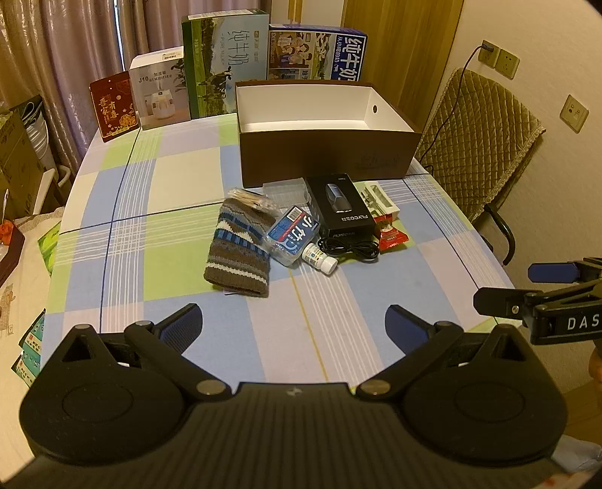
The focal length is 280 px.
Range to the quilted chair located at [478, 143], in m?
0.786 meters

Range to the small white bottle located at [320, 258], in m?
0.390 meters

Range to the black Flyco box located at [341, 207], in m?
0.431 meters

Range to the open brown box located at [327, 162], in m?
0.492 meters

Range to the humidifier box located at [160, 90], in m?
0.554 meters

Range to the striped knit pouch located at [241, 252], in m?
0.370 meters

